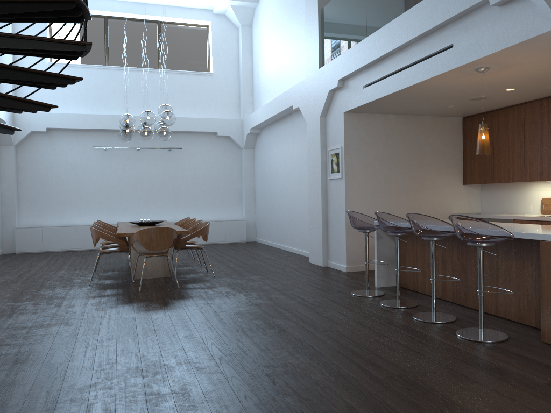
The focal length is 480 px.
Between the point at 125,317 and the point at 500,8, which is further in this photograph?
the point at 125,317

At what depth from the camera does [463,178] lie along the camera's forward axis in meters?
8.15

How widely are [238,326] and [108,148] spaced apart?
9096 millimetres

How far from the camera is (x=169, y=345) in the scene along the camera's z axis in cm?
388

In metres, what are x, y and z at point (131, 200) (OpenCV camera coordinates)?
(-3.74, -0.16, 12.41)

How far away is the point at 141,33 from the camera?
12770 mm

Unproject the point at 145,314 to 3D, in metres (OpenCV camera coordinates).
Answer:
(-1.35, 1.12, 4.96)

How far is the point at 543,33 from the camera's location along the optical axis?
394cm

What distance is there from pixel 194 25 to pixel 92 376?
11.8 meters

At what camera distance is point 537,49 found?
14.3ft

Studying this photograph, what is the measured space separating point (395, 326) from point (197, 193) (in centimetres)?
931

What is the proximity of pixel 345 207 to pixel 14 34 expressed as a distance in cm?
516

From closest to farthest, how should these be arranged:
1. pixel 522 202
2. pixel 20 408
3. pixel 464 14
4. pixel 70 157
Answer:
pixel 20 408
pixel 464 14
pixel 522 202
pixel 70 157

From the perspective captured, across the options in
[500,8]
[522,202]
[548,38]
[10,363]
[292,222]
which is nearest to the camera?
[10,363]

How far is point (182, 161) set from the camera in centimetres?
1281

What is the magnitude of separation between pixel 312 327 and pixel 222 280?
9.18ft

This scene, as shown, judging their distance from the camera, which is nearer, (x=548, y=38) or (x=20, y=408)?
(x=20, y=408)

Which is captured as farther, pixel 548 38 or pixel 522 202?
pixel 522 202

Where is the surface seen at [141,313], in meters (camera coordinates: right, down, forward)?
(-1.40, 1.12, 4.99)

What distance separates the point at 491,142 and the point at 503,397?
561 cm

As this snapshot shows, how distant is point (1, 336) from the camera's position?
166 inches

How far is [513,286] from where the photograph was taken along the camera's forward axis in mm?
4375

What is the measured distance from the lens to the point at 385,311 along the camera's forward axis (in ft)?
16.1
